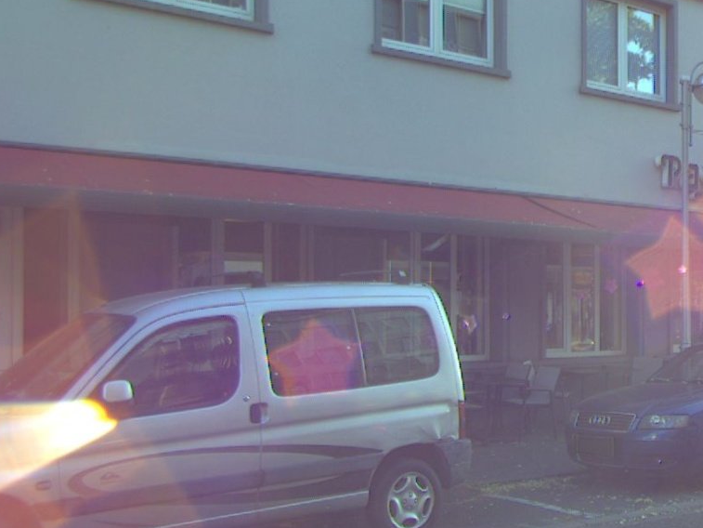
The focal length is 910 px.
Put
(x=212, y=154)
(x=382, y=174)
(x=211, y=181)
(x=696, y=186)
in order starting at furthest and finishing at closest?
(x=696, y=186)
(x=382, y=174)
(x=212, y=154)
(x=211, y=181)

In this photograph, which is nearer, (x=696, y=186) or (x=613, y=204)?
(x=613, y=204)

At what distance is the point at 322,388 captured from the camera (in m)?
6.27

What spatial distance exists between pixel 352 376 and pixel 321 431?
42 cm

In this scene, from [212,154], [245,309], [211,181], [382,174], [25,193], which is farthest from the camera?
[382,174]

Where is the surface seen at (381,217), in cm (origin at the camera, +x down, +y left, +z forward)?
(-45, -32, 933)

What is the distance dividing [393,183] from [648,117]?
4.93 metres

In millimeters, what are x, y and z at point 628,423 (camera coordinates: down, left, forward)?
(1367, -2446, 7834)

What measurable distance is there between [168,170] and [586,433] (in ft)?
15.6

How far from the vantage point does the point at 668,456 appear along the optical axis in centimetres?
763

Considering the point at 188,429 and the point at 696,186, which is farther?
the point at 696,186

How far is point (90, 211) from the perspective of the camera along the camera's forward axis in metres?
9.96

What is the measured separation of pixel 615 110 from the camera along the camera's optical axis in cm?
1342

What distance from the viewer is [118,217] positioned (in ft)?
33.2

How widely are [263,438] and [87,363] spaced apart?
1.11m

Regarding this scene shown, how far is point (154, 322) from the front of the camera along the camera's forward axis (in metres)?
5.88

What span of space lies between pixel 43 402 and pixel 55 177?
3.41m

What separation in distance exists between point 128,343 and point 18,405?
636mm

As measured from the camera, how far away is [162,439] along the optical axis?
5599mm

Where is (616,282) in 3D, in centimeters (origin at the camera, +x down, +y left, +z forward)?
(26, -404, 1361)

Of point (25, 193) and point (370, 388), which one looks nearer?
point (370, 388)

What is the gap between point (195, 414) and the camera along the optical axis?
5.72m

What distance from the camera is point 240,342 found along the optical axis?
5.94 metres
